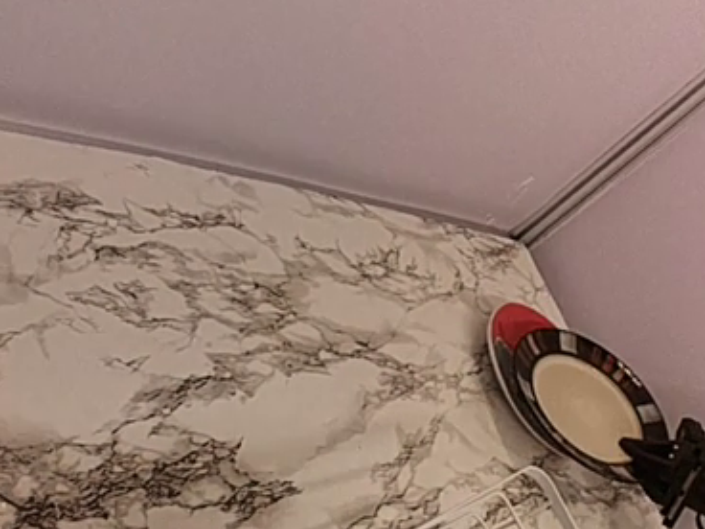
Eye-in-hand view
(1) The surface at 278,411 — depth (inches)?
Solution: 19.3
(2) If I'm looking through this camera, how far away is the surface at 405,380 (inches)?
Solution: 23.9
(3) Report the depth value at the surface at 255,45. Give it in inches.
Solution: 21.5
